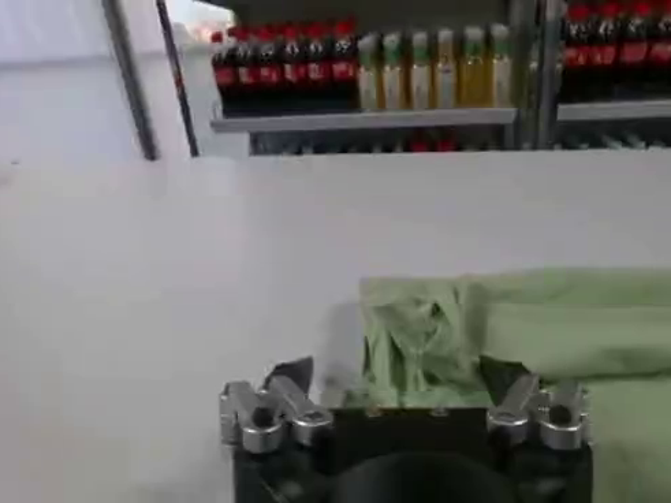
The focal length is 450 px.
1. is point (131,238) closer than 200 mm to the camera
no
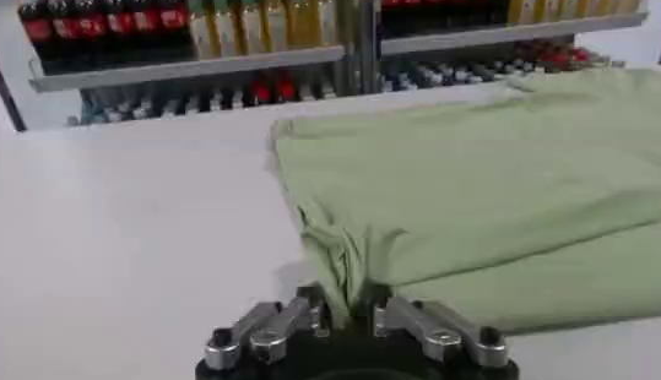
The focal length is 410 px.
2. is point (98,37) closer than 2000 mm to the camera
yes
